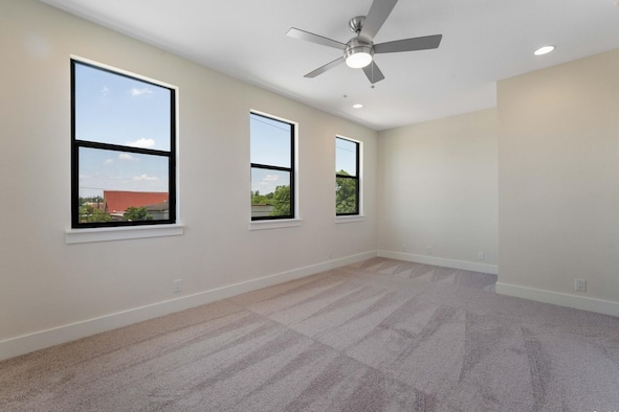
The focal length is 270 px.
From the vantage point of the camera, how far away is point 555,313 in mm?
2992

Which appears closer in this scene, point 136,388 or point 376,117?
point 136,388

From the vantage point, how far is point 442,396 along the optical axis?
1699 mm

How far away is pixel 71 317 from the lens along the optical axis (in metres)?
2.26

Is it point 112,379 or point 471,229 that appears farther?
point 471,229

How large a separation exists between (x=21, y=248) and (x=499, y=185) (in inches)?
195

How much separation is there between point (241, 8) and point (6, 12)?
1.72 m

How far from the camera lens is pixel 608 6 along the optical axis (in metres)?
2.20

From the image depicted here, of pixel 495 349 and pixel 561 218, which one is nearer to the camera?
pixel 495 349

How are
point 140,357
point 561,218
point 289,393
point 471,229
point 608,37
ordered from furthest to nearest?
1. point 471,229
2. point 561,218
3. point 608,37
4. point 140,357
5. point 289,393

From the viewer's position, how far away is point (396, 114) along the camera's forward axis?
16.0 feet

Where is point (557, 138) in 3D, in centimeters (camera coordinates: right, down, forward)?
(284, -78, 321)

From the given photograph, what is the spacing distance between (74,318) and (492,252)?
5517 mm

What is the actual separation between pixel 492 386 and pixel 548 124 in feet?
9.93

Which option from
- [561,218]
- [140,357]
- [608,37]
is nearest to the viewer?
[140,357]

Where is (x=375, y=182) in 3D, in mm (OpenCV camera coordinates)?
(1419, -520, 5962)

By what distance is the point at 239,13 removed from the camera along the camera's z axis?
2.22 meters

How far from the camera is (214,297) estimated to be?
3.19 metres

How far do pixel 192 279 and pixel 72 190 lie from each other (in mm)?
1404

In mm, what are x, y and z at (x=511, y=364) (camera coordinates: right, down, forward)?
(1452, 1140, 2040)

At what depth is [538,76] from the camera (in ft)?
10.8

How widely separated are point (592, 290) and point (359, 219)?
127 inches

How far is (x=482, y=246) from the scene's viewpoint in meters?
4.71
